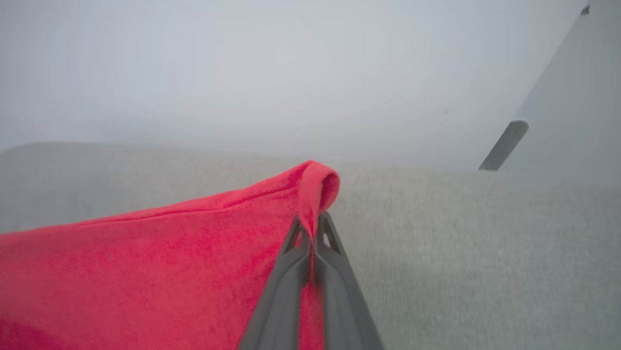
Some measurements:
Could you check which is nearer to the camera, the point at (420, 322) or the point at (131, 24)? Depth-wise, of the point at (420, 322) and the point at (131, 24), the nearer is the point at (420, 322).
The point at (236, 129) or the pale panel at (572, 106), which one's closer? When the pale panel at (572, 106) and the point at (236, 129) are compared by distance to the camera, the closer is the pale panel at (572, 106).
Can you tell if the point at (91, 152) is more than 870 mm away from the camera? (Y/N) N
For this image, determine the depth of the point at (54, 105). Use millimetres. The range from the camera to the point at (54, 105) is 544 mm.
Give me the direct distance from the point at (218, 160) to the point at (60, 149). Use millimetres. The distance separating the point at (218, 160) and the point at (60, 149) is roughly 306 mm.
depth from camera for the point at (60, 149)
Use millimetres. The distance between the lens and the point at (60, 149) is 390 mm.
